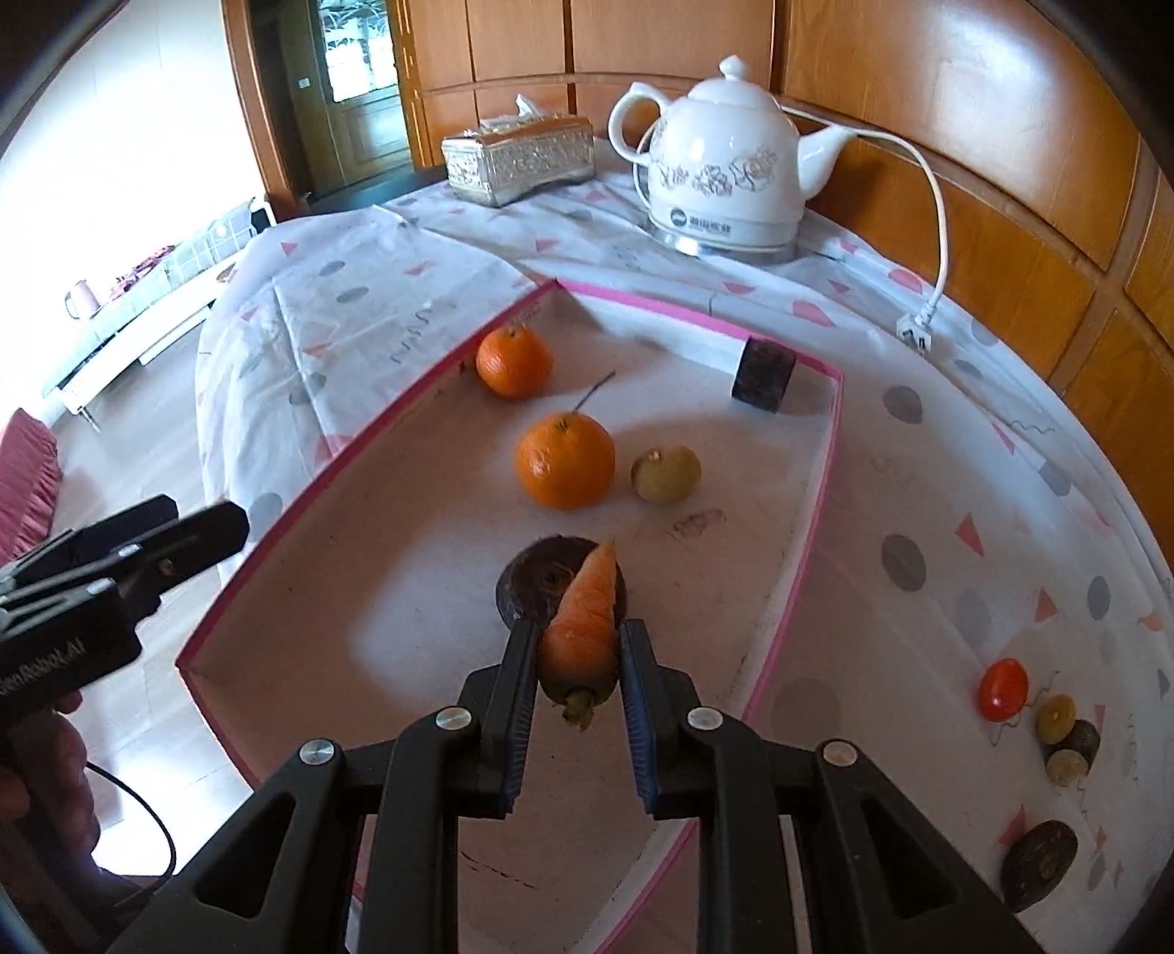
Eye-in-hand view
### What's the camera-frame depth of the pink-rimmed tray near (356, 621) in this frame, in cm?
16.6 centimetres

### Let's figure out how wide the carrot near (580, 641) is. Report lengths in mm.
19 millimetres

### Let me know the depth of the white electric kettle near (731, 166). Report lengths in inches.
10.4 inches

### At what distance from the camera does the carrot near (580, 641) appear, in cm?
10.6 centimetres

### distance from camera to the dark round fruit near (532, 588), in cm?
14.9 centimetres

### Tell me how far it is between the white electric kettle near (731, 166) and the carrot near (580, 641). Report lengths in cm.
36.3 centimetres

